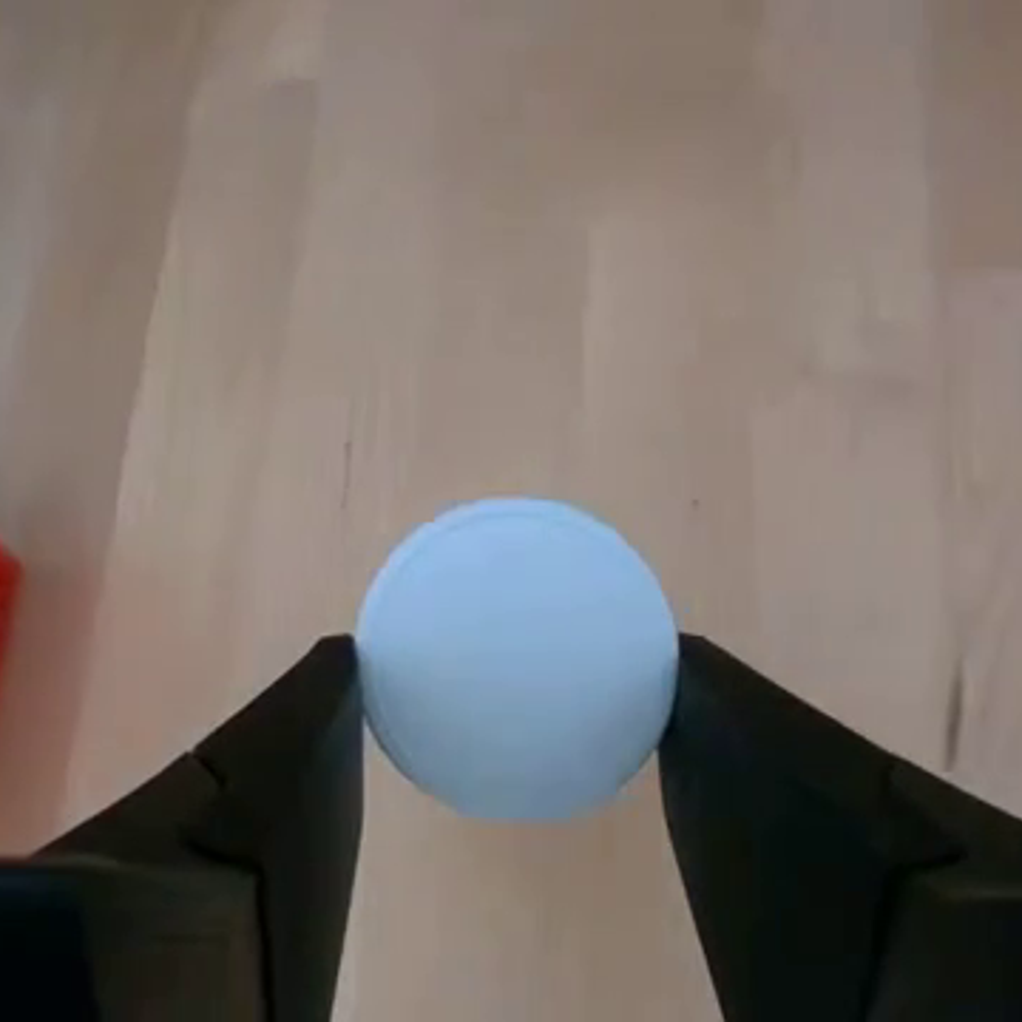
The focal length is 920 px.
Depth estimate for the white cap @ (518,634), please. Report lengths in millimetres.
98 millimetres.
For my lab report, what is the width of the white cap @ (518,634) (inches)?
1.3 inches.
